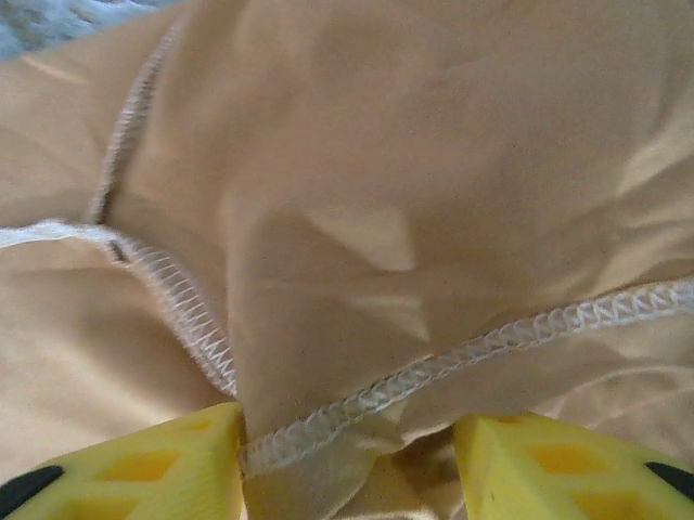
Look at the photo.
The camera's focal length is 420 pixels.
pixel (540,464)-pixel (665,392) closer to camera: pixel (540,464)
pixel (182,189) depth beyond pixel (580,87): 27mm
closer to camera (pixel (101,433) vs pixel (356,128)): pixel (356,128)
pixel (316,367) depth: 88mm
